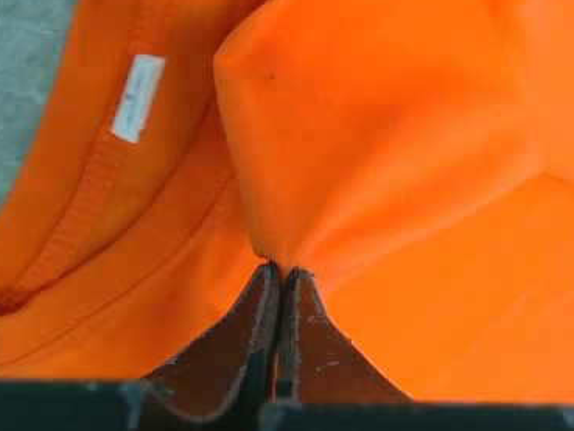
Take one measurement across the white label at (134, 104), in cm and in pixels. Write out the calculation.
True size ≈ 2.8 cm
Edges: (122, 140), (150, 57)
Apparent size = √((150 - 122)² + (140 - 57)²) = 88 px
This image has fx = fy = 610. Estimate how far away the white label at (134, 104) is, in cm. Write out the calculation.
Depth = focal length · true size / apparent size = 610 · 2.8 / 88 = 19.4 cm
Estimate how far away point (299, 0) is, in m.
0.204
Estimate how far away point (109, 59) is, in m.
0.194
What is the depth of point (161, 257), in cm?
22.9
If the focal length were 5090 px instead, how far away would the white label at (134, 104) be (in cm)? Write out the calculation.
Depth = focal length · true size / apparent size = 5090 · 2.8 / 88 = 162.0 cm
